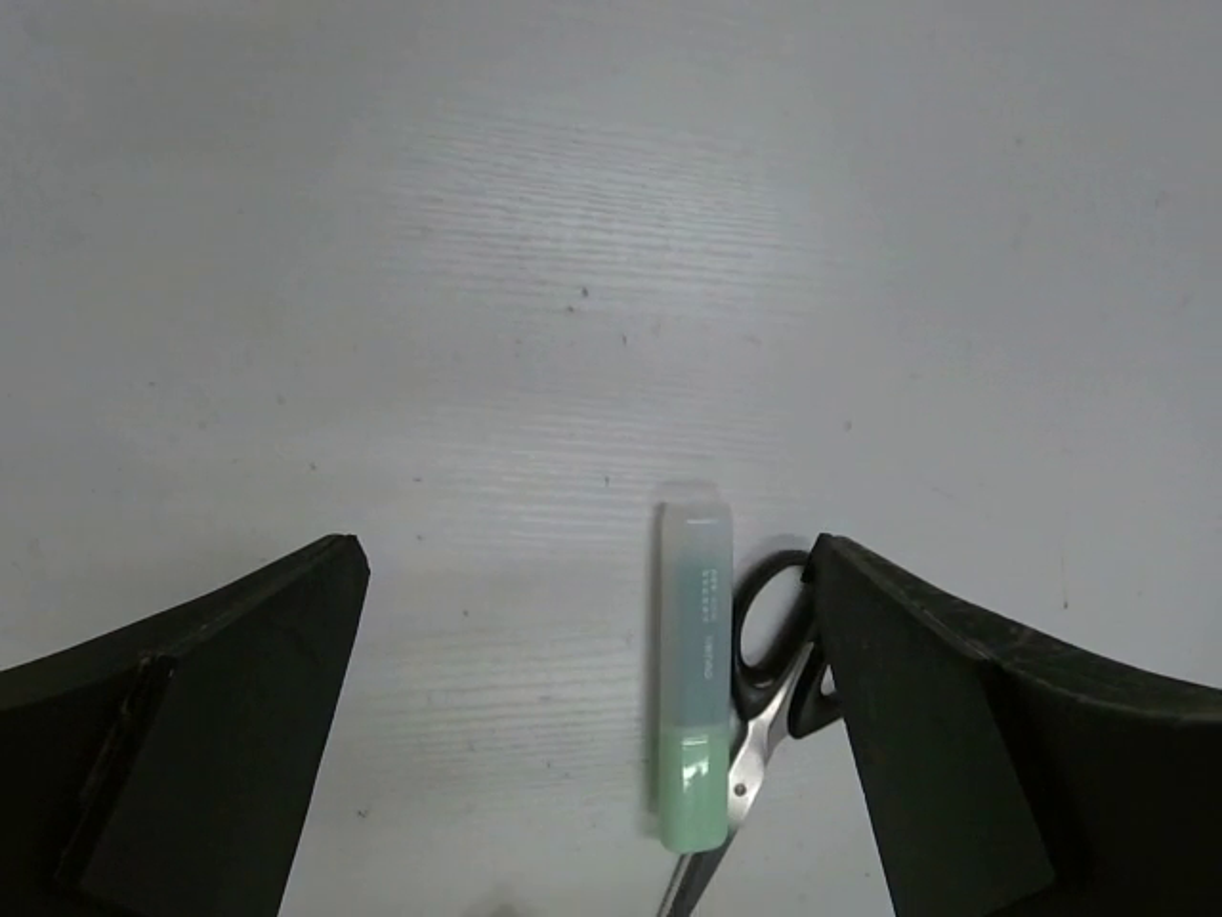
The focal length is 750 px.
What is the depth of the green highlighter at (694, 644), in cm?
24.9
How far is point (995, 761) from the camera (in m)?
0.08
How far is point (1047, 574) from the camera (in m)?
0.29
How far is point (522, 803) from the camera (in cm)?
25.0
